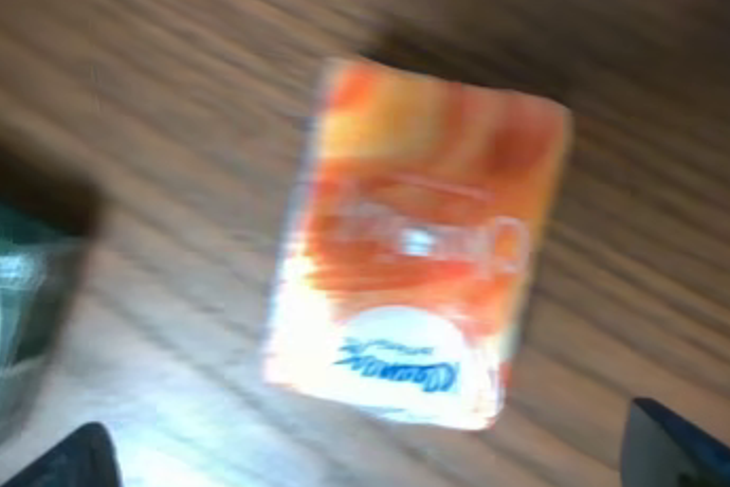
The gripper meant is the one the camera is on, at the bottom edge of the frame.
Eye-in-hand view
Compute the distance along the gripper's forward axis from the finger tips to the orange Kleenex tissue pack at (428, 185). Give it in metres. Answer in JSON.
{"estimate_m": 0.061}

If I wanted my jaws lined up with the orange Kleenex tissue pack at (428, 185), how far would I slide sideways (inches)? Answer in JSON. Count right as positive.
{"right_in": 0.6}

